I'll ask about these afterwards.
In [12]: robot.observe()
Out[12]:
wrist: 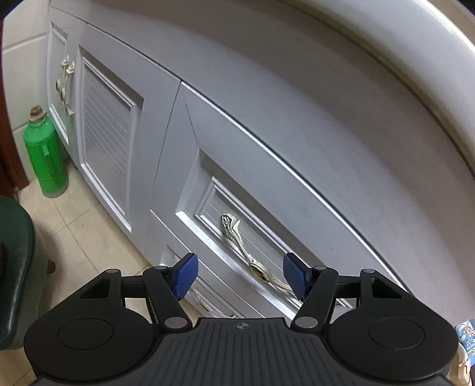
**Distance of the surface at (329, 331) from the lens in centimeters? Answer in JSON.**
{"value_cm": 5.1}

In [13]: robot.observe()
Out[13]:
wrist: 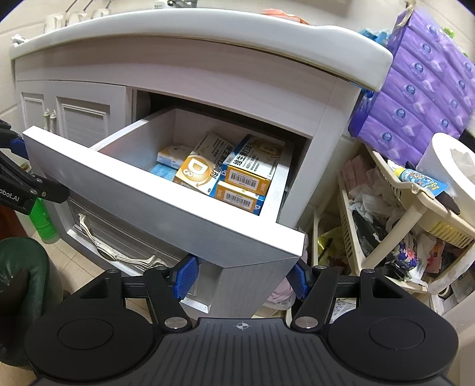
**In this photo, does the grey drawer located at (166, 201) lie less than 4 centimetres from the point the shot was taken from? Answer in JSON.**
{"value": false}

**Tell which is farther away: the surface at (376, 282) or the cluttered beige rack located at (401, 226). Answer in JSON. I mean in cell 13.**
{"value": "cluttered beige rack located at (401, 226)"}

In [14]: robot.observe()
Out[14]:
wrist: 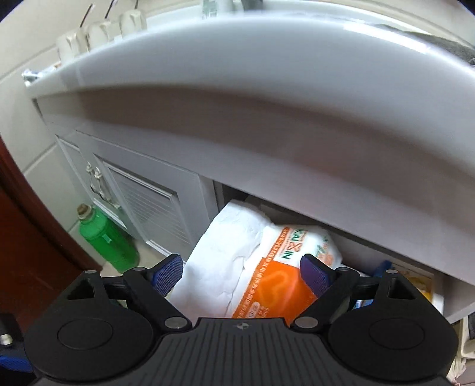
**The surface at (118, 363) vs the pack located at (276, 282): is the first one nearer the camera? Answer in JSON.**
{"value": true}

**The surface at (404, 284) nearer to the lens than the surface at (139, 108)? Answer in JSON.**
{"value": true}

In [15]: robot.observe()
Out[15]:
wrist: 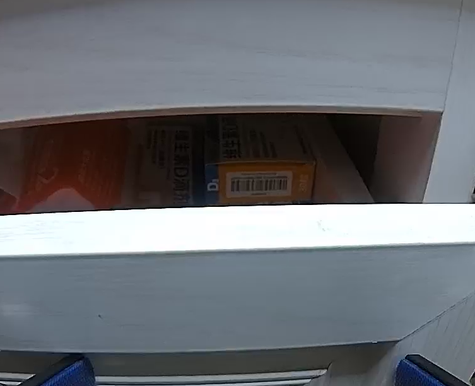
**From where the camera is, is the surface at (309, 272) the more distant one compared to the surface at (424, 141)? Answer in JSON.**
{"value": false}

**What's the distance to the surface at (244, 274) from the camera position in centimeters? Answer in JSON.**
{"value_cm": 9.3}

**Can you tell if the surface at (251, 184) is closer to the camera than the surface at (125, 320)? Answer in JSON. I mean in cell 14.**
{"value": false}

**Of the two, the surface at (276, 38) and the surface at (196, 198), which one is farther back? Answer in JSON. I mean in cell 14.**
{"value": "surface at (196, 198)"}

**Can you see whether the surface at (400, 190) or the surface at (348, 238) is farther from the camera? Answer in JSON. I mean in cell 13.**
{"value": "surface at (348, 238)"}

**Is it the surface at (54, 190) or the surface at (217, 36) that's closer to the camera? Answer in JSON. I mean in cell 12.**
{"value": "surface at (217, 36)"}

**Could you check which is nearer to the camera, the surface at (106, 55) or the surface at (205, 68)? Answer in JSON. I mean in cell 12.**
{"value": "surface at (205, 68)"}

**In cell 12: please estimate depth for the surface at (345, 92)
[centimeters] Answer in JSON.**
{"value_cm": 10.0}

